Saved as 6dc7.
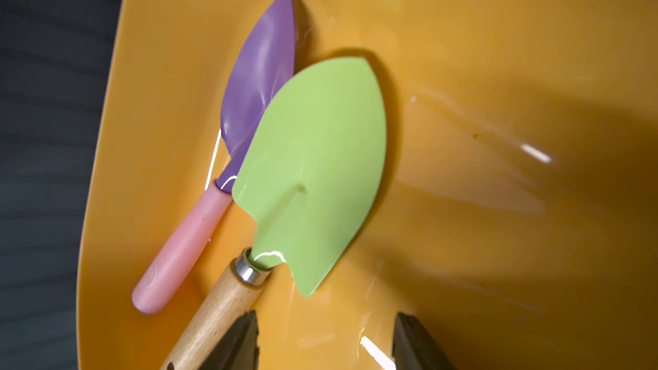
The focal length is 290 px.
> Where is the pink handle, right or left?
left
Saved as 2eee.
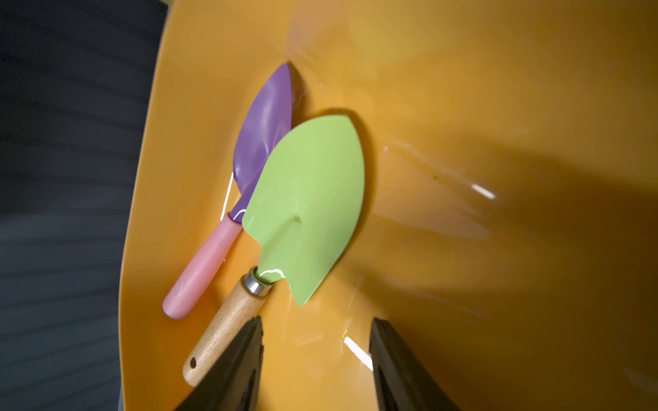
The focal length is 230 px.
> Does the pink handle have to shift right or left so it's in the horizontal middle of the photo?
right
